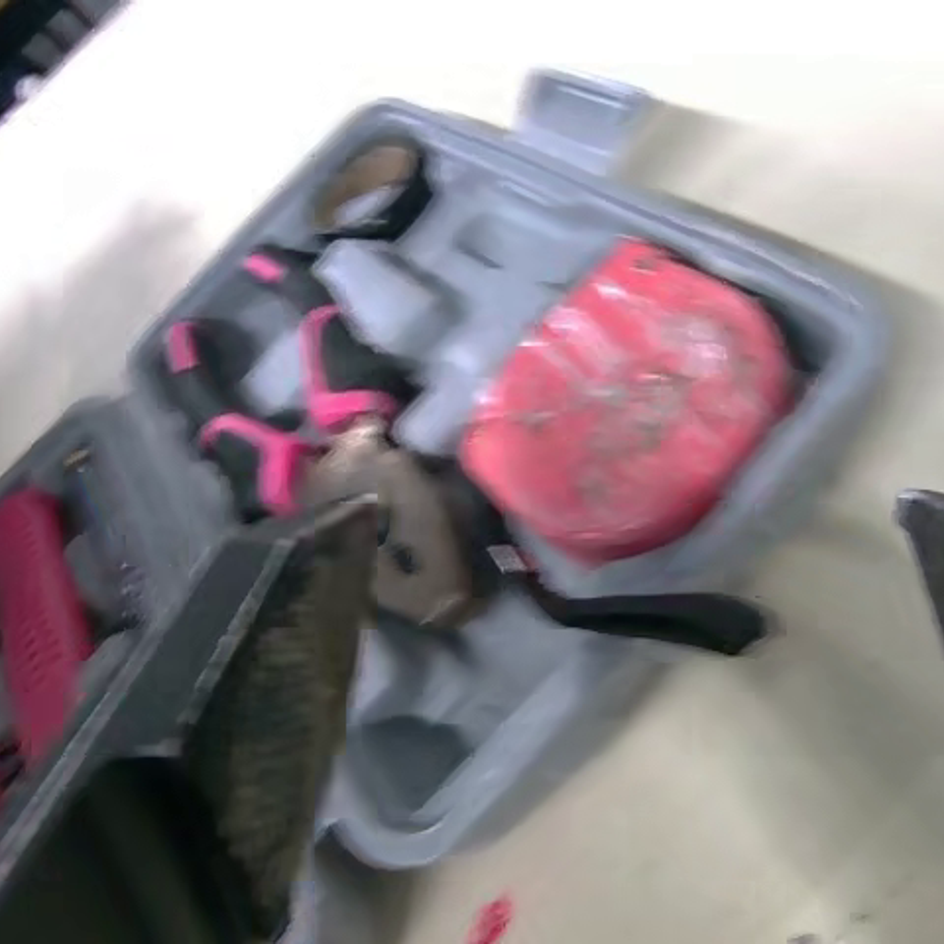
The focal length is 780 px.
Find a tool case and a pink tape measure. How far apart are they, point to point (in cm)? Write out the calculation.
Tool case: at (834, 364), depth ≈ 11.9 cm
Pink tape measure: at (628, 425), depth ≈ 13.2 cm
Difference across the image ≈ 3.2 cm
Depth difference = 13.2 - 11.9 = 1.3 cm
Distance = sqrt(difference across the image^2 + depth difference^2) = sqrt(3.2^2 + 1.3^2) = 3.5 cm
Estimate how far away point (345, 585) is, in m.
0.09
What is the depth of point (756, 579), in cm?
12.2
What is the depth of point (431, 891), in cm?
12.5
